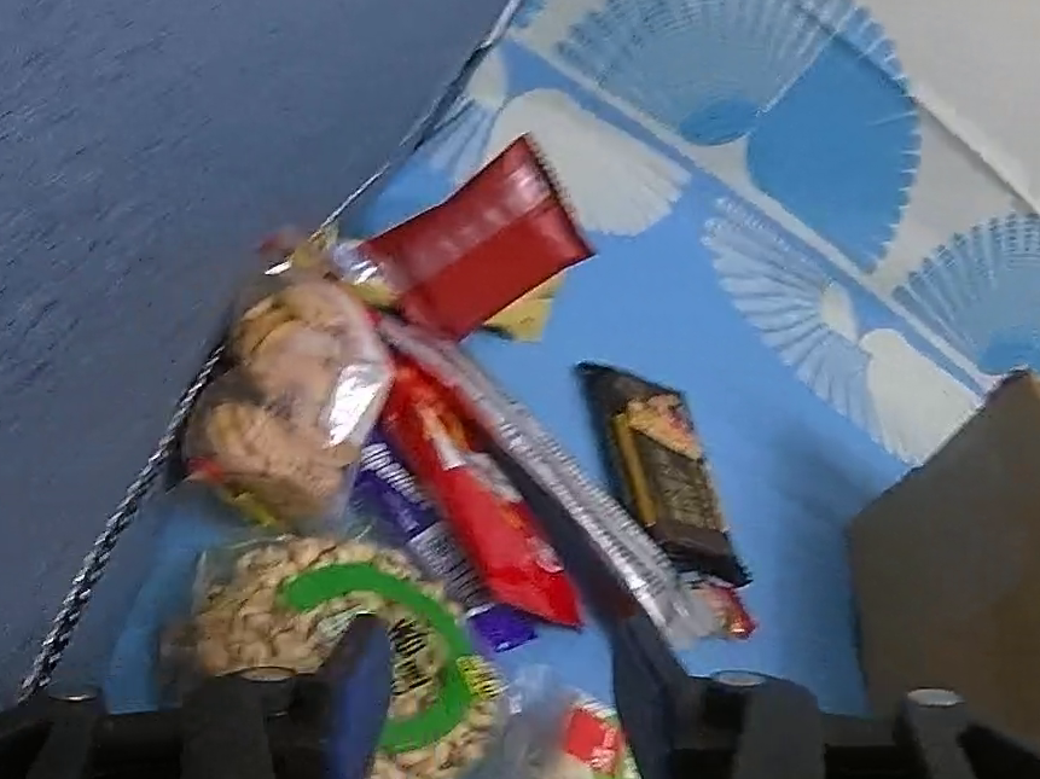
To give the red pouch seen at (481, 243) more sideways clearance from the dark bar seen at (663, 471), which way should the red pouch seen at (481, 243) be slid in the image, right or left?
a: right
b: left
b

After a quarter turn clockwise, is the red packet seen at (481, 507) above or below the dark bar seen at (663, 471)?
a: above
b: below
a

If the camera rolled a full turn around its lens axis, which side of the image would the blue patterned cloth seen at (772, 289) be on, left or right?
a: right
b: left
a

